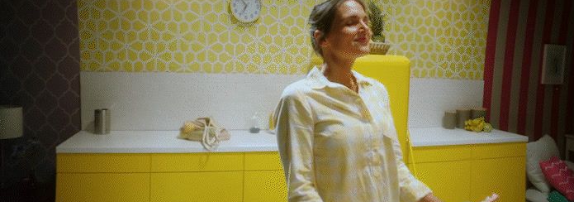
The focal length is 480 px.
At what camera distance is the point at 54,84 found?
11.1 feet

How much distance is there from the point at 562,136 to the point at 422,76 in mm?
1635

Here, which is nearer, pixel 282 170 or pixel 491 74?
pixel 282 170

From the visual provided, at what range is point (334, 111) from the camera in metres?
1.27

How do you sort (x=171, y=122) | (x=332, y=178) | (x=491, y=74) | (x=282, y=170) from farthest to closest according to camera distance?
(x=491, y=74) → (x=171, y=122) → (x=282, y=170) → (x=332, y=178)

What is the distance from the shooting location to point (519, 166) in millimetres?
3621

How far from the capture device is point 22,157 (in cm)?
338

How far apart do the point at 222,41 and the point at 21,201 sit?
183cm

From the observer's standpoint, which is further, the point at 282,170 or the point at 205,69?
the point at 205,69

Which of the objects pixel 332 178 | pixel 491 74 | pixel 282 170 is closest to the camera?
pixel 332 178

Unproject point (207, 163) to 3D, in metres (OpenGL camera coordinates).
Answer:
(-0.49, -0.38, -2.92)

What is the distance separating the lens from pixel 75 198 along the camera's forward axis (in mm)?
2827

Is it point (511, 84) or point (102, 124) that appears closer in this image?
point (102, 124)

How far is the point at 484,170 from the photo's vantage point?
138 inches

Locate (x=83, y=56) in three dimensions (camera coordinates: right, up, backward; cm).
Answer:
(-146, 32, -342)

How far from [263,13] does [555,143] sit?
282 centimetres

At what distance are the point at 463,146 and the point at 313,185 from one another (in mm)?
2528

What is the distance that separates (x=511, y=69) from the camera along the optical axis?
4.24 meters

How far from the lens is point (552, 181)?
3.67 meters

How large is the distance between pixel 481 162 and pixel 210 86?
2077mm

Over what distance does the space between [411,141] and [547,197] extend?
4.28 ft

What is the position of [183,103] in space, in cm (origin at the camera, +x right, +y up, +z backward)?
(-78, -2, -358)

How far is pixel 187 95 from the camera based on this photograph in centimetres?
357
